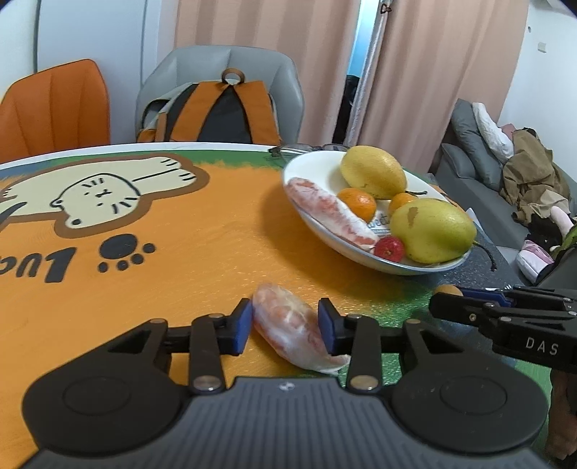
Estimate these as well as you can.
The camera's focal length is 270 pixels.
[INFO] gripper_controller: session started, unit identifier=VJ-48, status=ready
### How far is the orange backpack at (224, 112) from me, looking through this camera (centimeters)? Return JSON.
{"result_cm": 58.1}

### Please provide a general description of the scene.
A black gripper is positioned over a table with a colourful cartoon design, with a pale pink item between its jaws. A bowl of assorted fruit stands farther back on the table, and another black gripper is visible at the right. Chairs, a backpack, curtains and a sofa appear in the background.

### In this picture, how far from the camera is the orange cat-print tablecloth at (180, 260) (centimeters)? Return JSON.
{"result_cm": 20.2}

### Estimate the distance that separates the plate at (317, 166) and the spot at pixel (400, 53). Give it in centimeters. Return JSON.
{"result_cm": 145.9}

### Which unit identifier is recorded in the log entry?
VJ-48

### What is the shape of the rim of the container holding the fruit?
The rim of the container is round.

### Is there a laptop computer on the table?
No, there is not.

